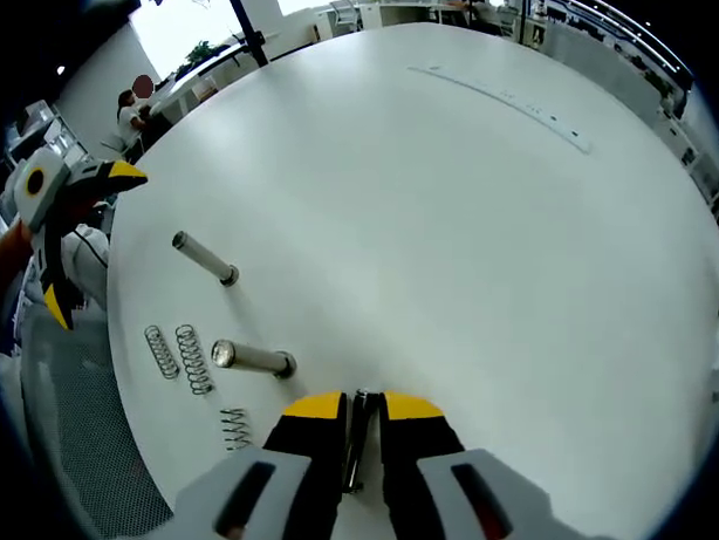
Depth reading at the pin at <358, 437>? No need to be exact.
Approx. 11 cm
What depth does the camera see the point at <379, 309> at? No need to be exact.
Approx. 14 cm
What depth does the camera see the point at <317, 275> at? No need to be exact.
Approx. 16 cm
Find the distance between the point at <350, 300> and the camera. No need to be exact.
Approx. 15 cm
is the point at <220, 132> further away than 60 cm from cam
No
